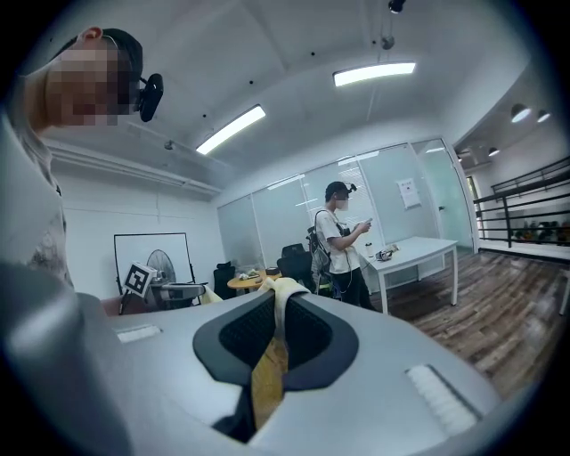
> Could you estimate how far the point at 264,193 is from the camera?
About 2.65 meters
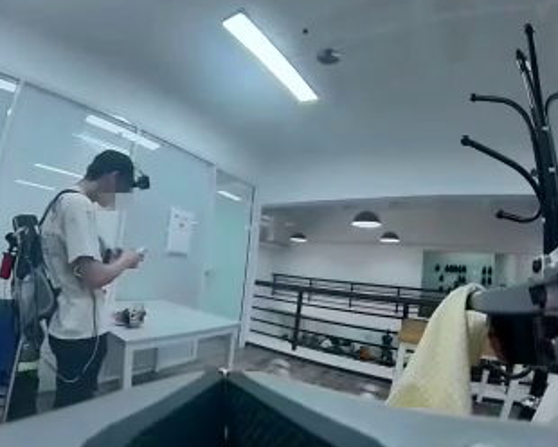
> Could you estimate how far the point at 382,132 is from the camera?
About 3.27 meters
